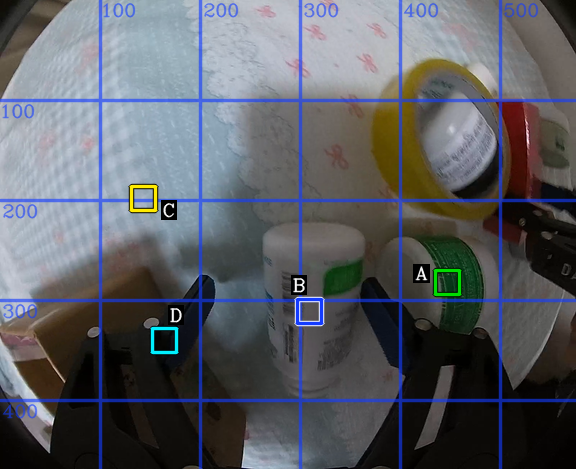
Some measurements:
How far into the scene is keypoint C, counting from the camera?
Looks like 102 mm.

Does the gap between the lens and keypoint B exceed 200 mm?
no

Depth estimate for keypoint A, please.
Maybe 79 mm.

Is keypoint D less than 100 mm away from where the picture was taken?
yes

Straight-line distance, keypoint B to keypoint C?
Approximately 102 mm.

